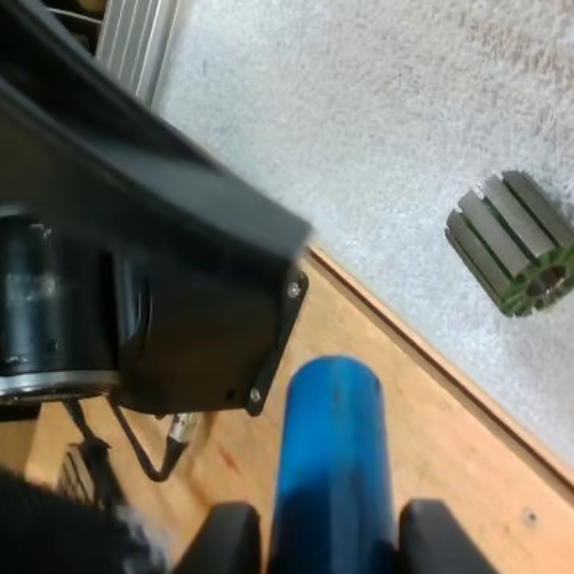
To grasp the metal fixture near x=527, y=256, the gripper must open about 0.04 metres.
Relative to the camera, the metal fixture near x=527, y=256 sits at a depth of 0.32 metres.
